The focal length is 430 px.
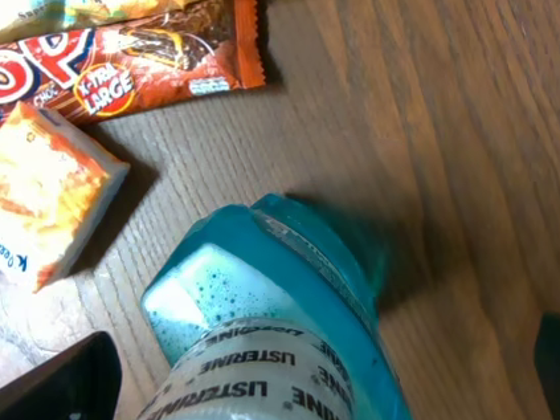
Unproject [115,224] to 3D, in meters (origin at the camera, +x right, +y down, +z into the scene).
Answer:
(-0.084, 0.007, 0.230)

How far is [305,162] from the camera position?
21.7cm

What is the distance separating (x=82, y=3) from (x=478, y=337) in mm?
249

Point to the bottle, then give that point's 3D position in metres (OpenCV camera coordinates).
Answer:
(278, 339), at (0.000, 0.020, 0.068)

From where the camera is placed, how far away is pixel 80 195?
0.660 feet

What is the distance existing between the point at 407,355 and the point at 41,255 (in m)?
0.184

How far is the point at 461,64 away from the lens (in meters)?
0.205

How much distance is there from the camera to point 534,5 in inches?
7.84

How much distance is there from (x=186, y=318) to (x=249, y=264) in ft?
0.054

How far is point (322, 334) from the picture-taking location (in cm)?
8.2

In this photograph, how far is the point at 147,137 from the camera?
22.5cm

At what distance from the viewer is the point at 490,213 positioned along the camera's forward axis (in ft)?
0.681

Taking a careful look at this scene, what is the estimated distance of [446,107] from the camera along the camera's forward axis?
0.679 feet

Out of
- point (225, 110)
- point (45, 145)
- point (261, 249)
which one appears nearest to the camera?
point (261, 249)

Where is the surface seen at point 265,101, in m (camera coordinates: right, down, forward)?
(-0.007, -0.055, 0.217)

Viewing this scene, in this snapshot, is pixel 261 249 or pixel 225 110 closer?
pixel 261 249

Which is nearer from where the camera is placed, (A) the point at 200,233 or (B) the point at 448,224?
(A) the point at 200,233

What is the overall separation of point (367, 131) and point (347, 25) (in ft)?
0.176
